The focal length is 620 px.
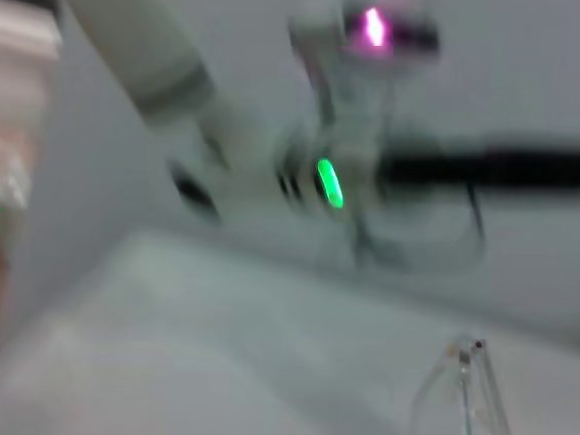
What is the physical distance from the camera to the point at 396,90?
0.668m

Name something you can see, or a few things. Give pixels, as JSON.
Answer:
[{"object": "glasses", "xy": [470, 393]}]

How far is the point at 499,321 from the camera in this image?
0.720 meters

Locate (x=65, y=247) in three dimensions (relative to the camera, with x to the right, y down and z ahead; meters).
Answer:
(-0.271, 0.036, 0.756)

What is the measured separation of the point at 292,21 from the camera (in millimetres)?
655

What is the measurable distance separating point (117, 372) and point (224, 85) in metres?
0.363

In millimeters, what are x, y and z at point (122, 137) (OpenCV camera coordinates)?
(-189, -91, 707)

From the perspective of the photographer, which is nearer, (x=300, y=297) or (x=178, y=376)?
(x=178, y=376)

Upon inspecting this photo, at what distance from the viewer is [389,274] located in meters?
0.748

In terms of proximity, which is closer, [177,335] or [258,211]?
[177,335]

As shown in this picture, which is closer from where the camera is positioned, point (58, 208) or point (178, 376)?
point (178, 376)

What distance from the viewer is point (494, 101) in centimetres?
66.7

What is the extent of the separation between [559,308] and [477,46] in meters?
0.331

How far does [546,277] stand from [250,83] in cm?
41.5

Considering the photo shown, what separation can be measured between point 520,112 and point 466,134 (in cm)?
6.0

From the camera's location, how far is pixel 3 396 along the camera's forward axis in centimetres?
36.9

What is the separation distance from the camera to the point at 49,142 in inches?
28.10

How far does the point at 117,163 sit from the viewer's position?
717 millimetres
